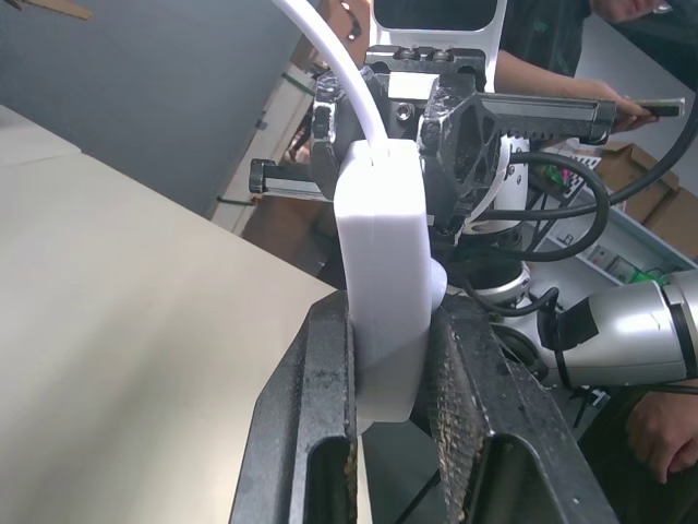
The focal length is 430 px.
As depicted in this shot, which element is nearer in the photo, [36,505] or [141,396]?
[36,505]

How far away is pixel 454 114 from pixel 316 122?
2.8 cm

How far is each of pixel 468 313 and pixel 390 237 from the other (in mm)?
21

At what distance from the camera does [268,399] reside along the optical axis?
65 millimetres

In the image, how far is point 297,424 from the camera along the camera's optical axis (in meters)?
0.06

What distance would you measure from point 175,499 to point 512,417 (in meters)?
0.23

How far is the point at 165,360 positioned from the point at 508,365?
29.8cm

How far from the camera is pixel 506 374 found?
2.59 inches

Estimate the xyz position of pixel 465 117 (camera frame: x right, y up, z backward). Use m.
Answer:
(0.026, 0.032, -0.094)

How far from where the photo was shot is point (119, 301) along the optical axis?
0.34m

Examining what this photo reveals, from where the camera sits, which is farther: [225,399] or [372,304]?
[225,399]

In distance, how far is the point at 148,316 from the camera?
0.35 meters

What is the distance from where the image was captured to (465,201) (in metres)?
0.11

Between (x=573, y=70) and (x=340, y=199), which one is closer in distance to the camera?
(x=340, y=199)

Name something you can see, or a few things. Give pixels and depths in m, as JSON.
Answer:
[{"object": "switch", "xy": [382, 284], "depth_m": 0.073}]

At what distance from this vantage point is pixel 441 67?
0.13 metres

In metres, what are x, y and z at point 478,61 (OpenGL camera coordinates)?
(0.041, 0.065, -0.137)

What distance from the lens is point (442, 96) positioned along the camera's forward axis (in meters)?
0.09
